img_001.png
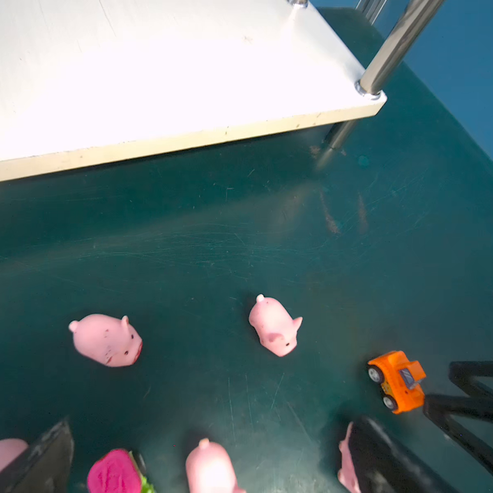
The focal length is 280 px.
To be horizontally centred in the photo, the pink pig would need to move right.
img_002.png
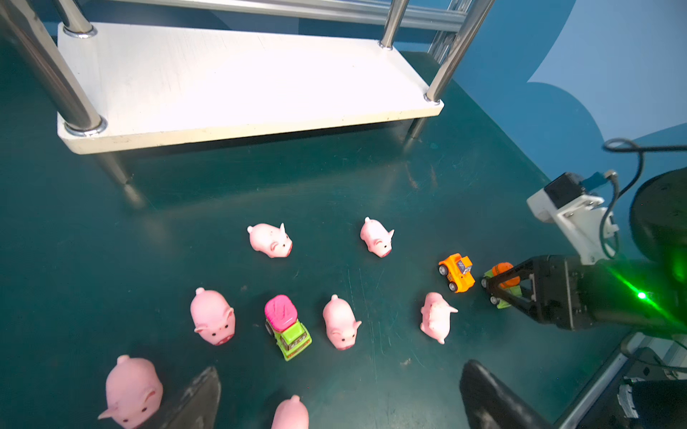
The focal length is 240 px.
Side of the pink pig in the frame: left.
